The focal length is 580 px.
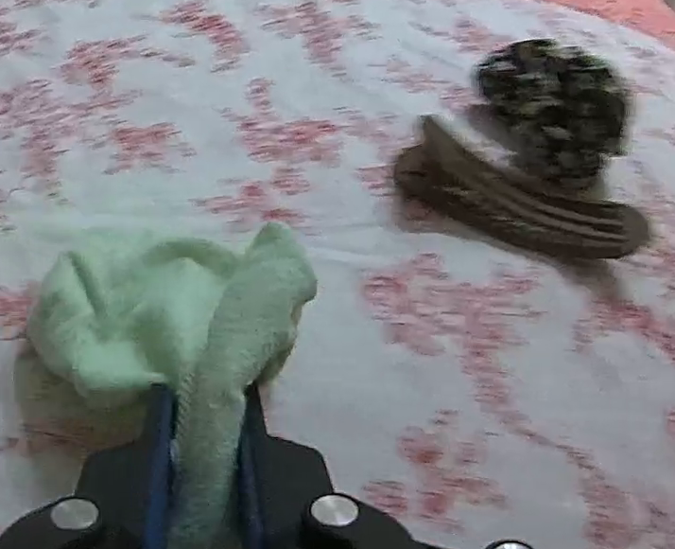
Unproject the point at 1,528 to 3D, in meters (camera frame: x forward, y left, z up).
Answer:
(0.109, 0.075, -0.061)

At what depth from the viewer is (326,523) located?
0.074 metres

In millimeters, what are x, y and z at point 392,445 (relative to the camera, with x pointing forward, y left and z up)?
(152, -16, -45)

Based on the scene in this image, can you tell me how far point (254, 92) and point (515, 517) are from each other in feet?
0.620

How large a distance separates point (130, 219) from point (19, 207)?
0.128 feet

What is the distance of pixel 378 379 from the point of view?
16.3cm

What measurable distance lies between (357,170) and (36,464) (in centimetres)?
15.1

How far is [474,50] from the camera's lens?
0.309 meters

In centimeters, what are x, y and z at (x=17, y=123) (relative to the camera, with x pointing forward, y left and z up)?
(19.5, 12.2, 6.0)

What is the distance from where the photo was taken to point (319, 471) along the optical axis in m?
0.089

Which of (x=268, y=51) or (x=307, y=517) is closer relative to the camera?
(x=307, y=517)

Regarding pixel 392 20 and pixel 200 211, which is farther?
pixel 392 20

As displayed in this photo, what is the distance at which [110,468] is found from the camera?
8.1 centimetres

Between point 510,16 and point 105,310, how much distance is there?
34.6cm

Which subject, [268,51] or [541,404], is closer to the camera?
[541,404]

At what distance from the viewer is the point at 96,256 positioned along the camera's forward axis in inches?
5.37

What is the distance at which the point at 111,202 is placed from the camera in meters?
0.181

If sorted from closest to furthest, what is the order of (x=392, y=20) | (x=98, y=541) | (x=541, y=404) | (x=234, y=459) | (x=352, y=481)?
(x=98, y=541)
(x=234, y=459)
(x=352, y=481)
(x=541, y=404)
(x=392, y=20)

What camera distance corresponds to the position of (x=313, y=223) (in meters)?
0.195

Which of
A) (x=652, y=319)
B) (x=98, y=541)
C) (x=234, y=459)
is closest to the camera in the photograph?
(x=98, y=541)

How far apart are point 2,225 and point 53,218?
18mm

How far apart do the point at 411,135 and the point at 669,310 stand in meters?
0.134

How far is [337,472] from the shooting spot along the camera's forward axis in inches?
5.63
